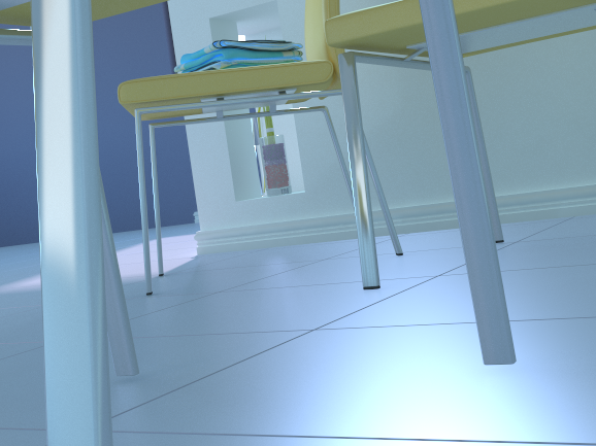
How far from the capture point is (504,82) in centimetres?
201

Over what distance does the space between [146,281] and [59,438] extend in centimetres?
131

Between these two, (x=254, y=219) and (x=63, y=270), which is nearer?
(x=63, y=270)

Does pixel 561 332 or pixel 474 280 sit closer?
pixel 474 280

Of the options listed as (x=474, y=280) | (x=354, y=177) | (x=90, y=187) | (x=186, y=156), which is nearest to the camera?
(x=90, y=187)

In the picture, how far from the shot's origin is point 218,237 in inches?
96.0

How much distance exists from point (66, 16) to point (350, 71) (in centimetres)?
95

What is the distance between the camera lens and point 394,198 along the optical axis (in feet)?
7.14

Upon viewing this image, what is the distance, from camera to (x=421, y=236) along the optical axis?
79.6 inches

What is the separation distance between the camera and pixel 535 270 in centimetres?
121

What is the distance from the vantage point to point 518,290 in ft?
3.49

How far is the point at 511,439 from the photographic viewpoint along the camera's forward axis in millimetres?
533

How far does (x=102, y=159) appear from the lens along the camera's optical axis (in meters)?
5.58

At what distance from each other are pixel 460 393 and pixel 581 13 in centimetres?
76

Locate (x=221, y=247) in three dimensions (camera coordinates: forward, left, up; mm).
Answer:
(2440, 204, -65)

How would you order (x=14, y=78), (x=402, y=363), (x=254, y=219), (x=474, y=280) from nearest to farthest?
(x=474, y=280)
(x=402, y=363)
(x=254, y=219)
(x=14, y=78)

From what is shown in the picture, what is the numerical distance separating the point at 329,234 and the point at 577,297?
1.32 metres

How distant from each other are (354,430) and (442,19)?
0.30 metres

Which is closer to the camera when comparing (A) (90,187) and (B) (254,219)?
(A) (90,187)

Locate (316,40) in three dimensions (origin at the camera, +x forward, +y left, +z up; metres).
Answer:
(1.87, -0.04, 0.38)

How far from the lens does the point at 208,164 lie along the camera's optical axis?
245 cm

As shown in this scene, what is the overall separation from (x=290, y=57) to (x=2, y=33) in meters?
1.05

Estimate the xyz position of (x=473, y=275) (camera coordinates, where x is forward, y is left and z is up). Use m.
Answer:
(0.69, -0.13, -0.04)
